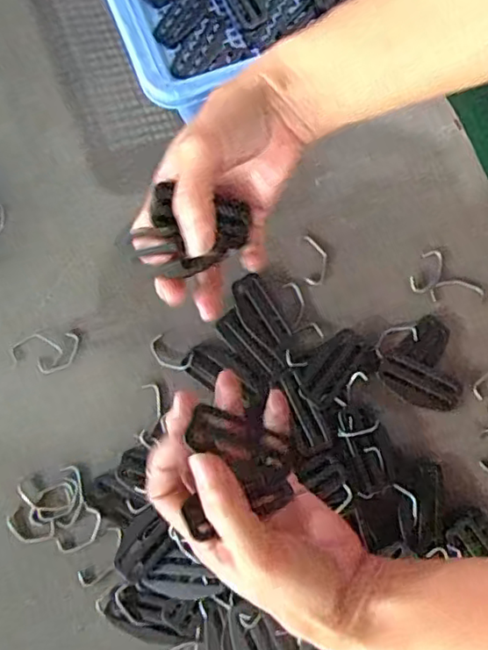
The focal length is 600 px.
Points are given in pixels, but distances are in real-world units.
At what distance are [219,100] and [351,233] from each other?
0.159 m

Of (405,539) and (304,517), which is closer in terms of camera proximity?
(304,517)

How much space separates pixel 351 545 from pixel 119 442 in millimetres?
179

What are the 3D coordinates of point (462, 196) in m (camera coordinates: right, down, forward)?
(0.164, -0.097, 0.445)

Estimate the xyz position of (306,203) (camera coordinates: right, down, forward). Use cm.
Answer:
(4.6, -8.9, 43.8)

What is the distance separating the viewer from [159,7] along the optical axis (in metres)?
0.475

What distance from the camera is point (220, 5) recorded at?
1.558ft

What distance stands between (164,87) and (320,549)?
0.269 meters

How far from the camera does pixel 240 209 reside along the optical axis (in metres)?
0.355

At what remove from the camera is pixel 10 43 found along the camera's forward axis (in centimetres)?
48.1

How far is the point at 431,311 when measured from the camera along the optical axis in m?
0.420

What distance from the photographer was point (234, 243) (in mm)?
360

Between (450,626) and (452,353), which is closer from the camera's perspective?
(450,626)

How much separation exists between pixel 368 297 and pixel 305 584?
220 millimetres

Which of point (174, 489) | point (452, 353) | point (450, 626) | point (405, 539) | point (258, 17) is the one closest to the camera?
point (450, 626)

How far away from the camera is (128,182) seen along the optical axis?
0.449 meters

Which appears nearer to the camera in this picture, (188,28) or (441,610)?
(441,610)

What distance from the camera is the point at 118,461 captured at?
0.402 meters

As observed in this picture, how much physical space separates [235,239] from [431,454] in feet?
0.640

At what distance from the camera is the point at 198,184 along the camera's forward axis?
0.307m

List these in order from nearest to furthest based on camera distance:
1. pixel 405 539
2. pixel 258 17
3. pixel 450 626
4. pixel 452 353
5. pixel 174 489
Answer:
1. pixel 450 626
2. pixel 174 489
3. pixel 405 539
4. pixel 452 353
5. pixel 258 17

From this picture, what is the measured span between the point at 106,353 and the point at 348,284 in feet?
0.586

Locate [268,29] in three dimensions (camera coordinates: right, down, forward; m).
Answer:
(0.019, -0.231, 0.471)
